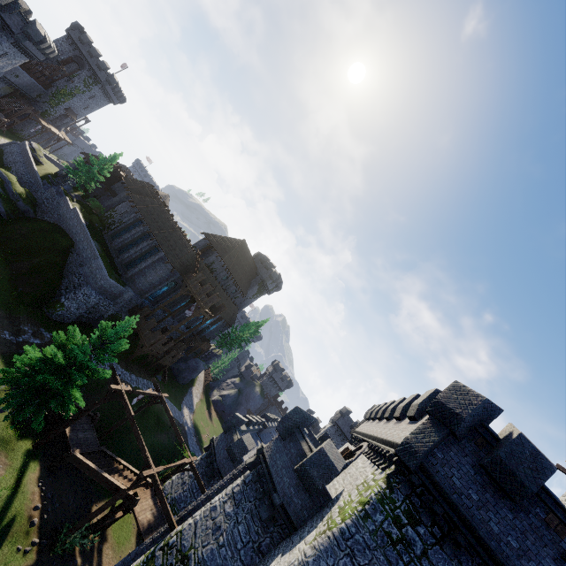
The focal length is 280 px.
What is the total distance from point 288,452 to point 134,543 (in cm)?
1905

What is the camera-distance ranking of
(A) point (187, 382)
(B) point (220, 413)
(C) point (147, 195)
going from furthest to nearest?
(B) point (220, 413), (A) point (187, 382), (C) point (147, 195)

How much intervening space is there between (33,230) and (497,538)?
151ft

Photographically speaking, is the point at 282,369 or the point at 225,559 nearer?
the point at 225,559

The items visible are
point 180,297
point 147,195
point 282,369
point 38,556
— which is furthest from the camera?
point 282,369

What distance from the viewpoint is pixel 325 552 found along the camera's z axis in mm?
10039

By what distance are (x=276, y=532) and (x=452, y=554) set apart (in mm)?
7993

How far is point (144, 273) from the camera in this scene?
36562 mm

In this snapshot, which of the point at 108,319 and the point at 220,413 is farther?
the point at 220,413

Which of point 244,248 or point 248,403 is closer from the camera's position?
point 244,248

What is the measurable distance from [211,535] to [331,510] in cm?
692

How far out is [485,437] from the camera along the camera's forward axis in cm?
1037

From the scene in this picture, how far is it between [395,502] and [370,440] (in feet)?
26.6

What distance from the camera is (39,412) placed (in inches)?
671

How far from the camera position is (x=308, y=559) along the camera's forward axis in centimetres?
1006

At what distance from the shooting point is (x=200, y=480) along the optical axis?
22.3 metres

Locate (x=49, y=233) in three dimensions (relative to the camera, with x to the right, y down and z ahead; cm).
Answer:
(-2792, -588, 3391)

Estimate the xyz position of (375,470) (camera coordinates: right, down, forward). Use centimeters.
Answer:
(417, 849, 1278)

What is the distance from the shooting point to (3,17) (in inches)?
1347

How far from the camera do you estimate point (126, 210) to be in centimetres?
4175

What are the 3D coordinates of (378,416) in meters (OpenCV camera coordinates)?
(7.36, 10.28, 21.70)

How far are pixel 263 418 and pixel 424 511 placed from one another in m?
32.7

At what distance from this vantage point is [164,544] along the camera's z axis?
50.9 feet
